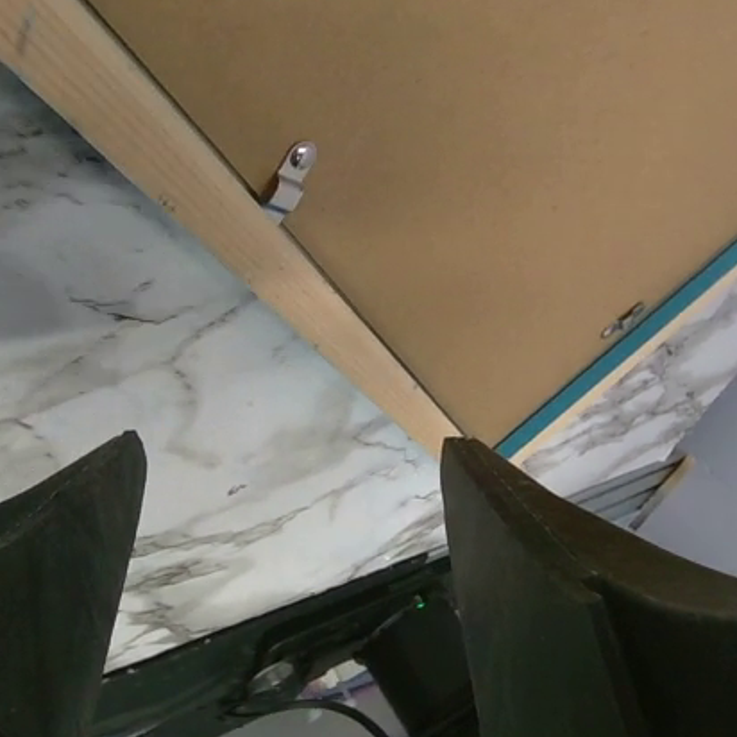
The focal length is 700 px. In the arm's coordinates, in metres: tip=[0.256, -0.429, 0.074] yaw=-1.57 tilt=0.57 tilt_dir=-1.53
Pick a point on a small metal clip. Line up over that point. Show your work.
Small metal clip: at (283, 194)
Where the gripper would land: (187, 304)
Gap right in the picture ≈ 0.024 m
Gap up in the picture ≈ 0.032 m
Picture right, in the arm's axes = (cos(yaw), sin(yaw)) = (cos(-1.57), sin(-1.57)) = (0.001, -1.000)
Picture up, in the arm's axes = (-sin(yaw), cos(yaw)) = (1.000, 0.001)
Move = gap right × picture right + gap up × picture up = 0.024 × (0.001, -1.000) + 0.032 × (1.000, 0.001) = (0.032, -0.024) m
Target = tip + move = (0.256, -0.429) + (0.032, -0.024) = (0.288, -0.453) m
Distance to move = √(0.032² + (-0.024)²) = 0.040 m
Lined up before moving (within 0.02 m)? 0.040 ≥ 0.02, so no
